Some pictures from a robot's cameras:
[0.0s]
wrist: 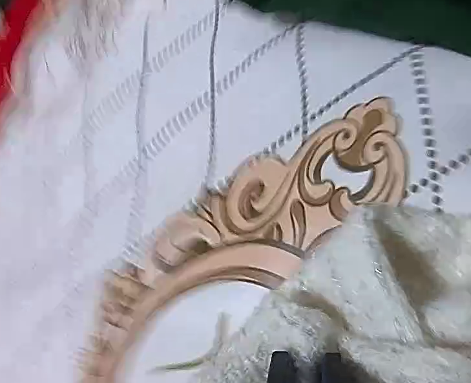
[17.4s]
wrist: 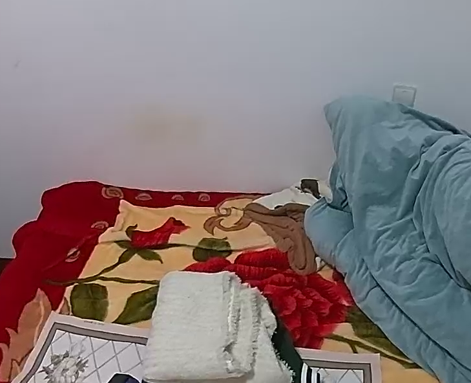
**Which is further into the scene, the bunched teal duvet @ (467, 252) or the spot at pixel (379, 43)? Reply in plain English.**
Looking at the bunched teal duvet @ (467, 252) and the spot at pixel (379, 43), the one further back is the spot at pixel (379, 43).

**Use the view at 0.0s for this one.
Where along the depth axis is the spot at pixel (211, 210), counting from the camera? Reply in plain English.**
From the lens, the spot at pixel (211, 210) is about 203 mm away.

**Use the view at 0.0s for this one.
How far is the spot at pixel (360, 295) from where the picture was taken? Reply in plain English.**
Along the camera's viewing axis, the spot at pixel (360, 295) is 123 mm out.

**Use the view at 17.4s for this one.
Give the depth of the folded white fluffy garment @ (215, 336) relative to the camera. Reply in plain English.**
The folded white fluffy garment @ (215, 336) is at a depth of 801 mm.

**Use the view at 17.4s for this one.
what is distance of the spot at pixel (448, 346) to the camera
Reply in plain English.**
From the lens, the spot at pixel (448, 346) is about 831 mm away.

